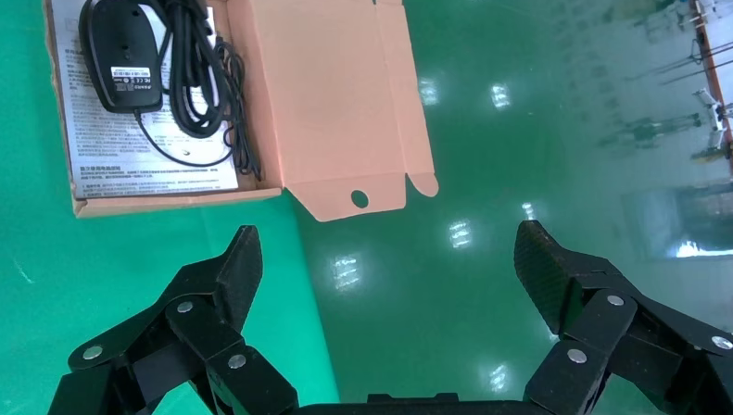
Do you see a mouse anywhere? Format: JSON
Answer: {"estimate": true}
How far is the surface at <19, 211> from me, looking through this camera? (in mm) Format: JSON
Answer: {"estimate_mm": 312}
Is the surface at <66, 160> more distant from the camera than 200mm? Format: JSON
Answer: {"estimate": true}
